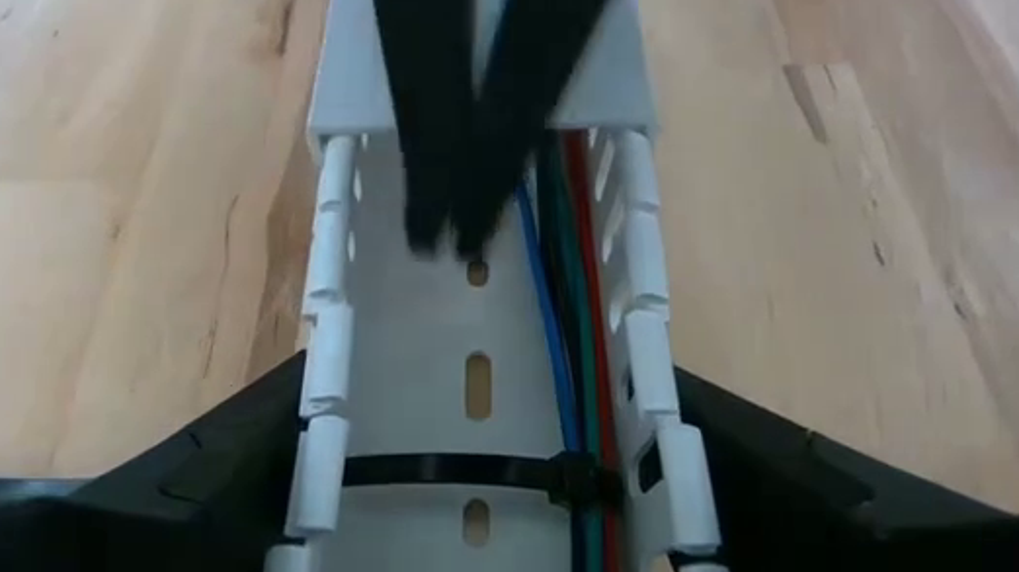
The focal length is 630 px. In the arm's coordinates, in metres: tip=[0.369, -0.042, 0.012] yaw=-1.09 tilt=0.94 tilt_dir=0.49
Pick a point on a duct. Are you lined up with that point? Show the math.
Duct: at (328, 270)
Where the gripper would land if lowered straight down: (480, 408)
Offset right in the picture ≈ -0.023 m
Offset up in the picture ≈ 0.005 m
Picture right, in the arm's axes = (cos(yaw), sin(yaw)) = (cos(-1.09), sin(-1.09)) = (0.462, -0.887)
Picture up, in the arm's axes = (-sin(yaw), cos(yaw)) = (0.887, 0.462)
Move = offset right * picture right + offset up * picture up = -0.023 * (0.462, -0.887) + 0.005 * (0.887, 0.462) = (-0.006, 0.023) m
New position = tip + move = (0.369, -0.042) + (-0.006, 0.023) = (0.363, -0.019) m
Length of the move = sqrt((-0.006)^2 + 0.023^2) = 0.024 m
Lined up (within 0.02 m)? 0.024 >= 0.02, so no
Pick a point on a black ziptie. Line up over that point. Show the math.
Black ziptie: at (422, 475)
Where the gripper would land if lowered straight down: (480, 408)
Offset right in the picture ≈ -0.011 m
Offset up in the picture ≈ -0.014 m
Picture right, in the arm's axes = (cos(yaw), sin(yaw)) = (cos(-1.09), sin(-1.09)) = (0.462, -0.887)
Picture up, in the arm's axes = (-sin(yaw), cos(yaw)) = (0.887, 0.462)
Move = offset right * picture right + offset up * picture up = -0.011 * (0.462, -0.887) + (-0.014) * (0.887, 0.462) = (-0.018, 0.003) m
New position = tip + move = (0.369, -0.042) + (-0.018, 0.003) = (0.351, -0.039) m
Length of the move = sqrt((-0.018)^2 + 0.003^2) = 0.018 m
Lined up already (within 0.02 m)? 0.018 < 0.02, so yes
